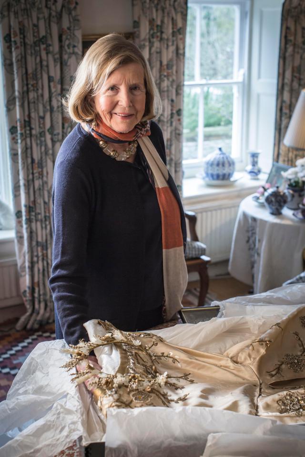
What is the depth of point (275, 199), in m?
3.09
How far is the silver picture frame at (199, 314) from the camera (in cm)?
133.3
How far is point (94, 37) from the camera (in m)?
3.07
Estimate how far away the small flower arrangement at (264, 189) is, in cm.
333.6
